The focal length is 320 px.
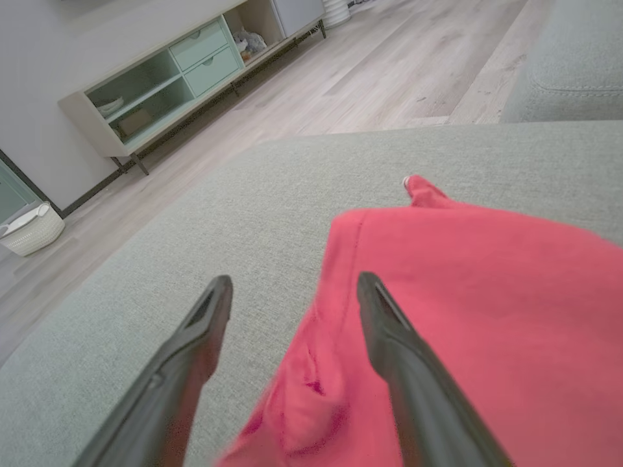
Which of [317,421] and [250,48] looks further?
[250,48]

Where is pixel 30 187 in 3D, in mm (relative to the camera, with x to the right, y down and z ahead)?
(-1544, -261, 1656)

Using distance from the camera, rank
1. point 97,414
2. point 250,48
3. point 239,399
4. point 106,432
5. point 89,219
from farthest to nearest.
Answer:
point 250,48 > point 89,219 > point 97,414 > point 239,399 > point 106,432

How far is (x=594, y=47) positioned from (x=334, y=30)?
2.86 m

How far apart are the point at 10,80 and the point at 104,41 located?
0.54m

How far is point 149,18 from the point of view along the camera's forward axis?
1942mm

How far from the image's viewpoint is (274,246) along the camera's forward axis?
0.821 ft

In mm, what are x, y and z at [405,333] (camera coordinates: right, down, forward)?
(24, 25, 81)

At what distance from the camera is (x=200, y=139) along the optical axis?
1924 millimetres

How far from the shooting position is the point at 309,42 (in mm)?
2802

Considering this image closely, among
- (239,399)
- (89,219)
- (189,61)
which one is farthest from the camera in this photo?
(189,61)

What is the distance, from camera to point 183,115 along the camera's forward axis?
188.6 centimetres

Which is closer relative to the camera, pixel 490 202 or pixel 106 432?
pixel 106 432

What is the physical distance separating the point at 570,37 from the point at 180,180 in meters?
1.48

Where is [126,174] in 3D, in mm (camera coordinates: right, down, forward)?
(-1171, -377, 1977)

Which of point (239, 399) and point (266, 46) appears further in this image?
point (266, 46)

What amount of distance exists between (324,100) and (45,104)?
1488 millimetres

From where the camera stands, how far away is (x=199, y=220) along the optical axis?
343 millimetres

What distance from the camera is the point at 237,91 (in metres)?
2.47

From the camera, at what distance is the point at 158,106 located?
2000 millimetres

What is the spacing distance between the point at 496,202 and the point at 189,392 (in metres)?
0.20

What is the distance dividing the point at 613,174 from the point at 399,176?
0.419ft

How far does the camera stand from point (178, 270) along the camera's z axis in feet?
0.92
